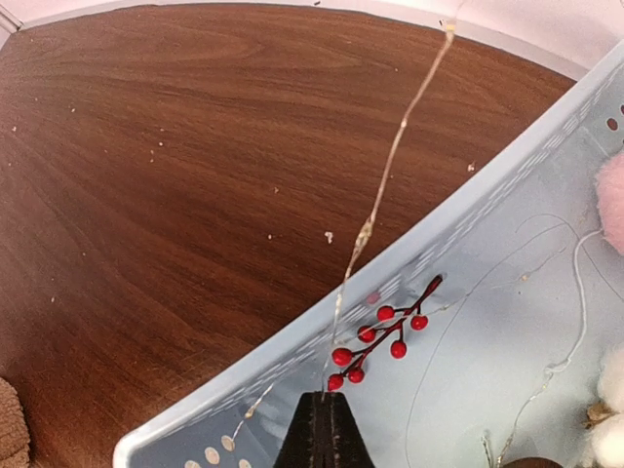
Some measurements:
Depth to the point at column 353, row 163, please.
A) 7 inches
B) 14 inches
A

how far between the point at column 579, row 209 and the point at column 314, row 81
A) 7 inches
B) 4 inches
A

Estimate the distance that separates the point at column 126, row 206 and the point at column 274, row 362.
A) 22 inches
B) 7 inches
C) 13 inches
B

Is the point at column 274, row 362 nearer to the camera than the point at column 314, row 81, or the other way round?
A) the point at column 314, row 81
B) the point at column 274, row 362
B

Who's closer to the camera, the point at column 579, row 209 or the point at column 315, row 64?
A) the point at column 579, row 209
B) the point at column 315, row 64
A

Estimate the real-world distance between the point at column 353, row 163 and the point at column 315, row 64.
A) 4 inches
B) 3 inches
B

What's the distance to the point at column 126, row 206 from the camera position?
A) 8 inches
B) 16 inches
A

